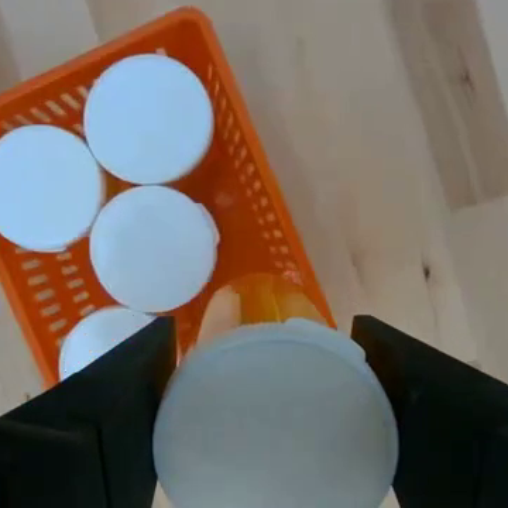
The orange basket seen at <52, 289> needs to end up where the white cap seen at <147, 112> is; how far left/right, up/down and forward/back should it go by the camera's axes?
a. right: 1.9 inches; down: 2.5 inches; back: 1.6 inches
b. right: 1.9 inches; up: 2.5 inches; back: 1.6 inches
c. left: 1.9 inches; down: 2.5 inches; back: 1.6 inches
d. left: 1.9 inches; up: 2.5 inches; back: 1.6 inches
b
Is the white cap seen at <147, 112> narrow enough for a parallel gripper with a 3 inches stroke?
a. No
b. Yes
b
